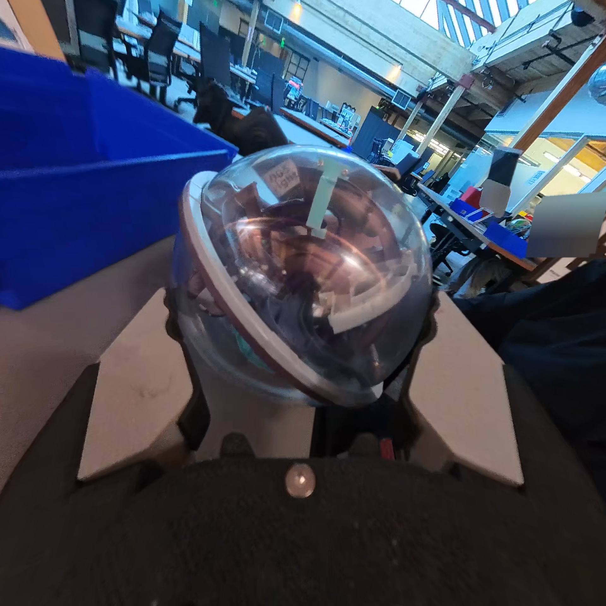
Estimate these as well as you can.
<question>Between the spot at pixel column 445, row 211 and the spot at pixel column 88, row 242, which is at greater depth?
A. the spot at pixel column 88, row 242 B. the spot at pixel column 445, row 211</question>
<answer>B. the spot at pixel column 445, row 211</answer>
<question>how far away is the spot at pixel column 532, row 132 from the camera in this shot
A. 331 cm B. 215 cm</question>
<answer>A. 331 cm</answer>
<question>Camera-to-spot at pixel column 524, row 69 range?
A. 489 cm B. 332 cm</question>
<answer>A. 489 cm</answer>
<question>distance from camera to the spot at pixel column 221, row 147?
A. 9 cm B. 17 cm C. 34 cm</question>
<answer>C. 34 cm</answer>
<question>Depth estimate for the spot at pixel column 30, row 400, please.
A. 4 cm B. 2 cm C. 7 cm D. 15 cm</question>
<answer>D. 15 cm</answer>
